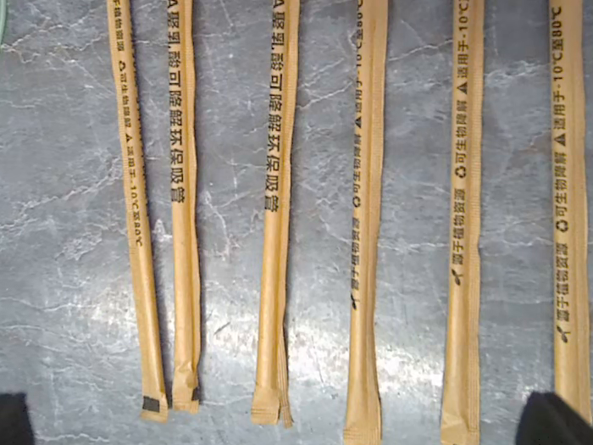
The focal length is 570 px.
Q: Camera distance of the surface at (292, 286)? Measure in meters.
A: About 0.241 meters.
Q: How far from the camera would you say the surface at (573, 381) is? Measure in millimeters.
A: About 222 millimeters.
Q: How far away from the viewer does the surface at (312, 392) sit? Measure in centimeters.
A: About 24.9 centimeters.
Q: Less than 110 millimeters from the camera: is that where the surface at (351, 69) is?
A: No.
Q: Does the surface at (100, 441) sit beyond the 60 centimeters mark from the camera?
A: No.
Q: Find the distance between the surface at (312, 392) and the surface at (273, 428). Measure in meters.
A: About 0.023 meters.
